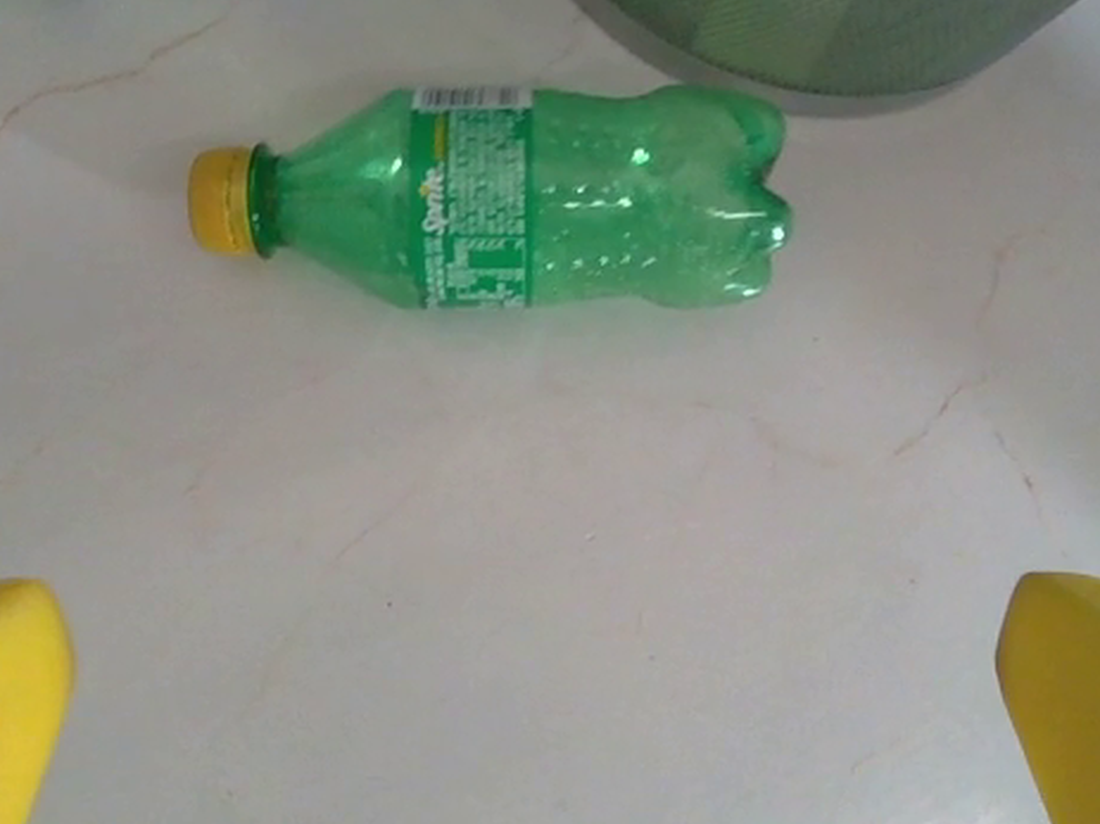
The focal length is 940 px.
- If a robot told to pick up whichever of the smooth yellow cap @ (226, 198) or the green bottle @ (564, 219) is on the right grabbed the wrong one, which did it grab?
- the smooth yellow cap
- If someone accidentally deleted half the image and the smooth yellow cap @ (226, 198) survived, which half went, right or left?
- right
